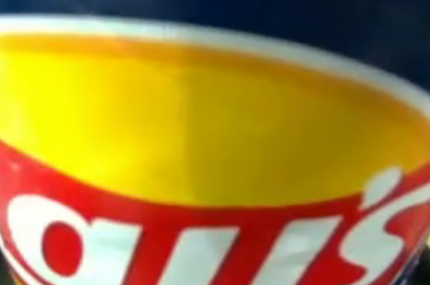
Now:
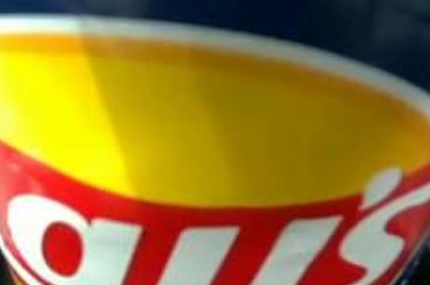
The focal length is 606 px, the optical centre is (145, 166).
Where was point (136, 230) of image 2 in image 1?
on the gripper
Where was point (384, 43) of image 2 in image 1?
on the gripper
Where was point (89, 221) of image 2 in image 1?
on the gripper
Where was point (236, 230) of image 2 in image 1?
on the gripper
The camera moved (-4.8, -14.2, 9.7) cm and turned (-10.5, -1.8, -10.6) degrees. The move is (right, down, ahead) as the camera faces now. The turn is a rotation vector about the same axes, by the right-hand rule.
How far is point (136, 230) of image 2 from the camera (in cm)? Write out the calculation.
Match in image 1: it moves with the camera, so can't triangulate
Depth by eye ≈ 5.2 cm
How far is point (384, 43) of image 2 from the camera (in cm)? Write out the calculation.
Match in image 1: it moves with the camera, so can't triangulate
Depth by eye ≈ 4.1 cm
